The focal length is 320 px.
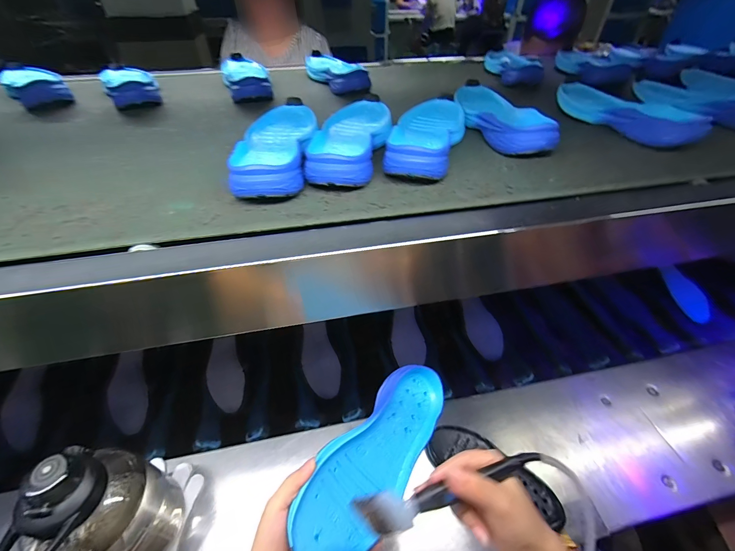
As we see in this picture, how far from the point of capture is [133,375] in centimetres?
62.0

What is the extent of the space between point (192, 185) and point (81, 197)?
12.4 cm

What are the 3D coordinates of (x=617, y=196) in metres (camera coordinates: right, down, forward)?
(0.279, -0.088, 0.360)

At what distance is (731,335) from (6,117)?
167.7cm

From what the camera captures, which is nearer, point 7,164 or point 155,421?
point 7,164

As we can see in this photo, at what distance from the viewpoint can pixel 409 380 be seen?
45.0 centimetres

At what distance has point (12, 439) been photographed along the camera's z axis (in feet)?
1.863

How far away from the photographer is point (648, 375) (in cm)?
67.2

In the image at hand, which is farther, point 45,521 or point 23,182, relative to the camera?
point 23,182

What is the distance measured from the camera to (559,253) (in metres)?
1.071

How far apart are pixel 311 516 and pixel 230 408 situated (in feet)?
1.261

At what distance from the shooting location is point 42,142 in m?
0.504

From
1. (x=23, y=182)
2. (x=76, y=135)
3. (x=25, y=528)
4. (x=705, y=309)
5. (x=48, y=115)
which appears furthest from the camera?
(x=705, y=309)

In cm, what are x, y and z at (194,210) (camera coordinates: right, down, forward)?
(-19.1, -7.1, 35.7)

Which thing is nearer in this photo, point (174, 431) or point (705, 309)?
point (174, 431)

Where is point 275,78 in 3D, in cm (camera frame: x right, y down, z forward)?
(-21.7, -46.5, 76.5)

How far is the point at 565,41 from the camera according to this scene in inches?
41.57

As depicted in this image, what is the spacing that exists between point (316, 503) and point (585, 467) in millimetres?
490

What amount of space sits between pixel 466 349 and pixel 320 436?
1.209 feet

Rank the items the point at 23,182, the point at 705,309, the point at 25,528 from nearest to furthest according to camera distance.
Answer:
1. the point at 25,528
2. the point at 23,182
3. the point at 705,309

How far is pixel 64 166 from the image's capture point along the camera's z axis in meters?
0.439

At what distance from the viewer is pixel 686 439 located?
0.596m

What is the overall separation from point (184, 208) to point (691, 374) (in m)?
0.989
